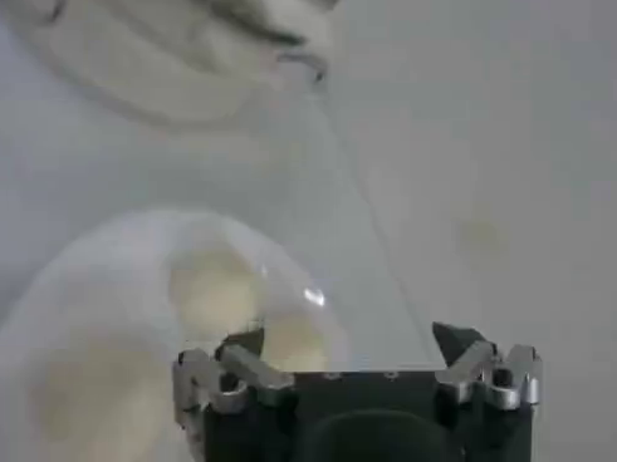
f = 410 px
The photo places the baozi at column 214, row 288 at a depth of 394 millimetres.
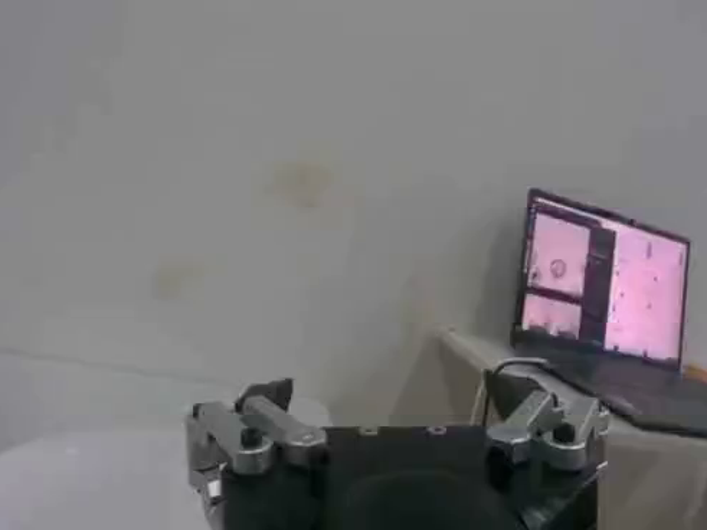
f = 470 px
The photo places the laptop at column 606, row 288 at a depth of 765 millimetres.
